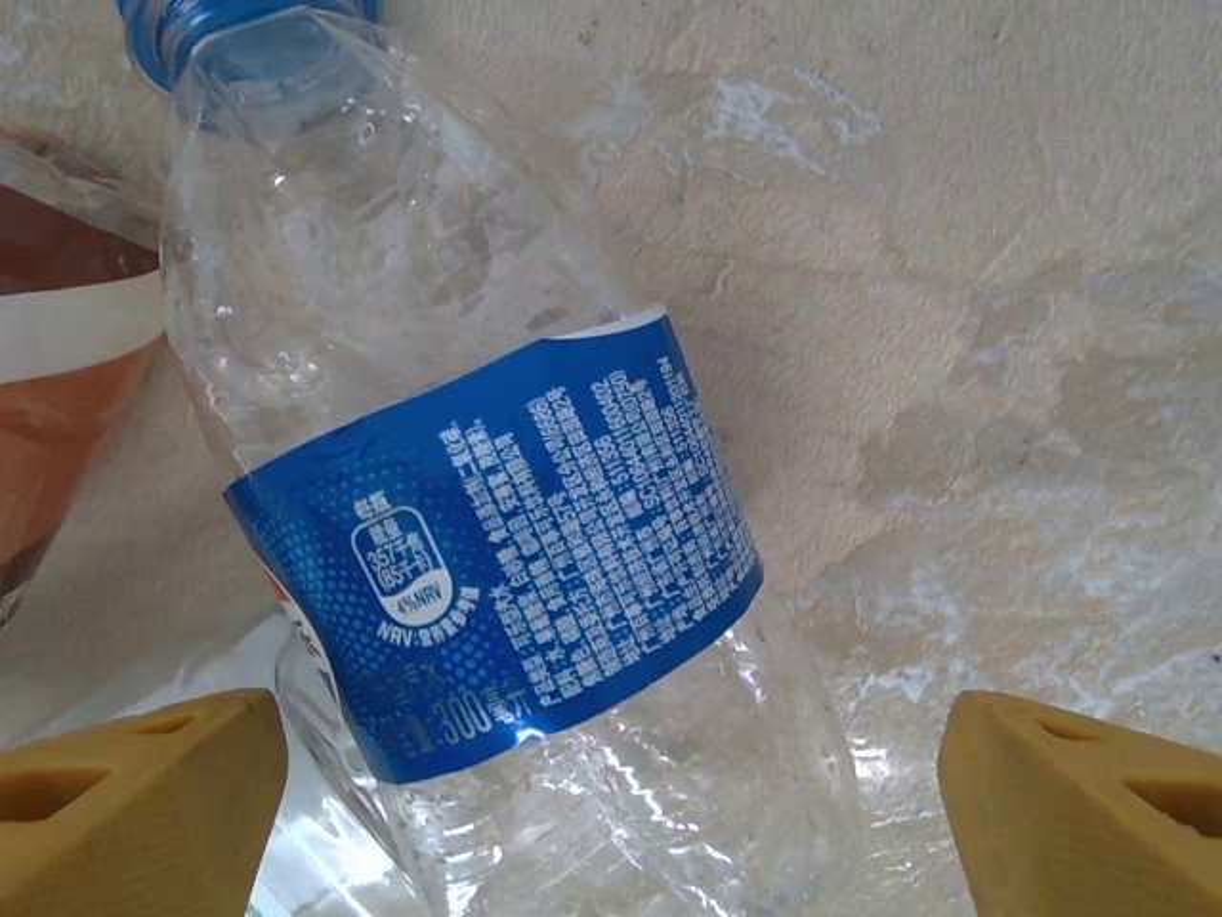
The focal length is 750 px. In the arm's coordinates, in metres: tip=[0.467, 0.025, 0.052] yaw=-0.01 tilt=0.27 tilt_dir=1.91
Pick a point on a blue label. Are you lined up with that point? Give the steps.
Blue label: at (506, 549)
Spot straight below the gripper: (612, 725)
Offset right in the image ≈ -0.011 m
Offset up in the image ≈ 0.025 m
Image right, in the arm's axes = (cos(yaw), sin(yaw)) = (cos(-0.01), sin(-0.01)) = (1.000, -0.010)
Image up, in the arm's axes = (-sin(yaw), cos(yaw)) = (0.010, 1.000)
Move = offset right × image right + offset up × image up = -0.011 × (1.000, -0.010) + 0.025 × (0.010, 1.000) = (-0.011, 0.025) m
Target = tip + move = (0.467, 0.025) + (-0.011, 0.025) = (0.456, 0.050) m
Length of the move = √((-0.011)² + 0.025²) = 0.027 m
Lined up (within 0.02 m)? 0.027 ≥ 0.02, so no
